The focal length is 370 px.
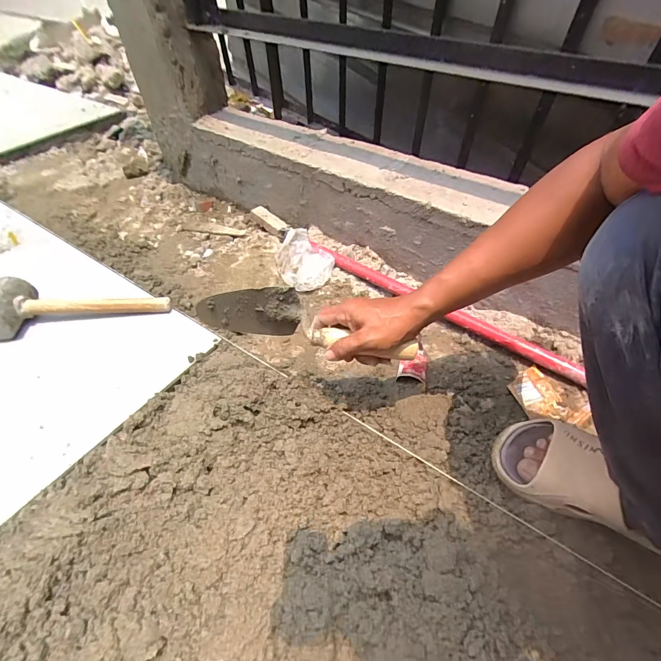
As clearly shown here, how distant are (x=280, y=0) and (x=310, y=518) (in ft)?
3.613

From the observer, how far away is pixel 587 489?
42.8 cm

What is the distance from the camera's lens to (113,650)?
1.153ft

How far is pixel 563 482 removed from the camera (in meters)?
0.436

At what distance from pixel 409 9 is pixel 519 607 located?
99.0cm

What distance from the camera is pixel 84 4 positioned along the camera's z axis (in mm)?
1580

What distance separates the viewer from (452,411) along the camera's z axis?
1.841 ft

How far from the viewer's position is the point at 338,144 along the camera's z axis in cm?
74.9

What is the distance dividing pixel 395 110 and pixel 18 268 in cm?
114.6

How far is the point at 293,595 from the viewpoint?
0.382m

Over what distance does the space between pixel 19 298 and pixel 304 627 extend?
0.650m

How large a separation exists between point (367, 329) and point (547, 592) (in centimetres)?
35.7

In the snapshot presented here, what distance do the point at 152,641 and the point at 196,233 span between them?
0.744m

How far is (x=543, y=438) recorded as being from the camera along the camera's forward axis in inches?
18.96

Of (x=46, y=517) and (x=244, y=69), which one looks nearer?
(x=46, y=517)

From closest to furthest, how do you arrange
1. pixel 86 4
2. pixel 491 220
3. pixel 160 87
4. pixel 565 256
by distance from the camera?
pixel 565 256 → pixel 491 220 → pixel 160 87 → pixel 86 4

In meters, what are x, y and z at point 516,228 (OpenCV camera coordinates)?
(0.183, -0.100, 0.374)

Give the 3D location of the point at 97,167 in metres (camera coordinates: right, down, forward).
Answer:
(-0.638, -0.445, 1.033)

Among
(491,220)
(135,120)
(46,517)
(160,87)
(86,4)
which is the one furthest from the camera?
(86,4)

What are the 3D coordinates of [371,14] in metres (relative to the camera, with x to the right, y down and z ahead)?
(0.087, -0.682, 0.830)

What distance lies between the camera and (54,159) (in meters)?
1.064

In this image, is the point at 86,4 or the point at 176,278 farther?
the point at 86,4

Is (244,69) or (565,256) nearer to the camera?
(565,256)
